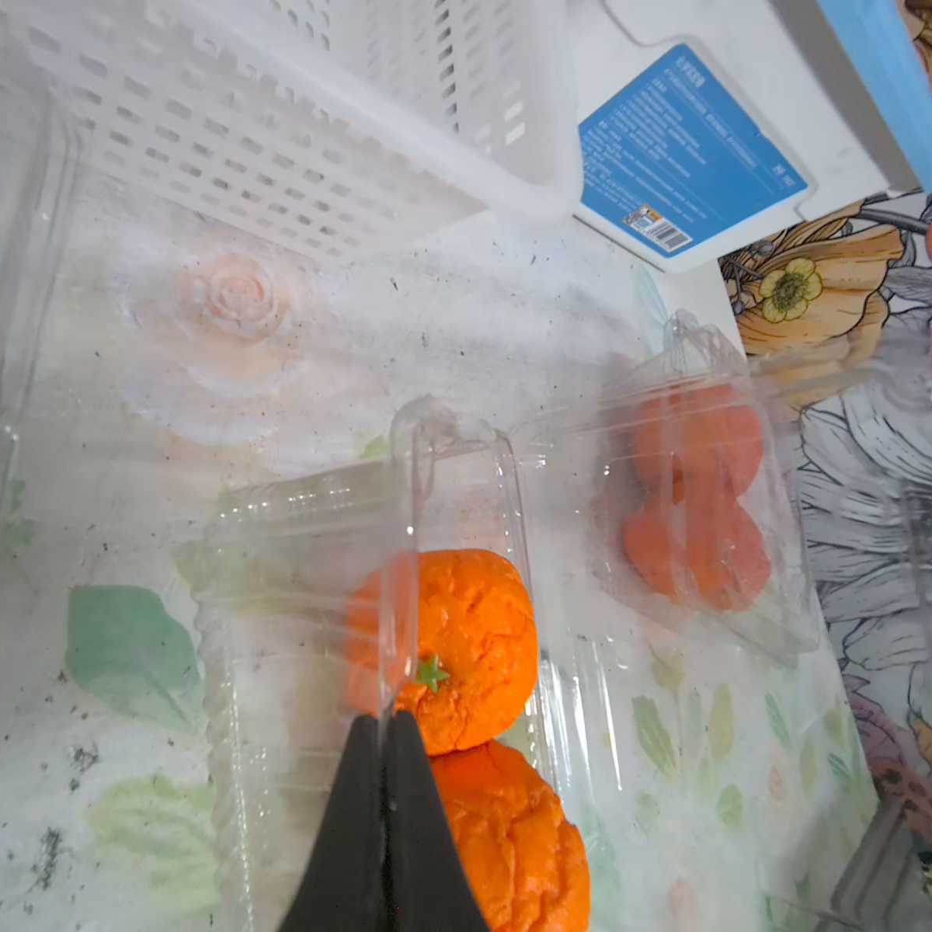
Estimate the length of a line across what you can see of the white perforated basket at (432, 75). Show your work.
Actual size: about 16.3 cm
Edge pixels: (83, 130), (575, 130)
Apparent size = 575 - 83 = 492 px
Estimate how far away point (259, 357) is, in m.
0.206
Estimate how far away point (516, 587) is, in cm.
18.3
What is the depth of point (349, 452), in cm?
22.0
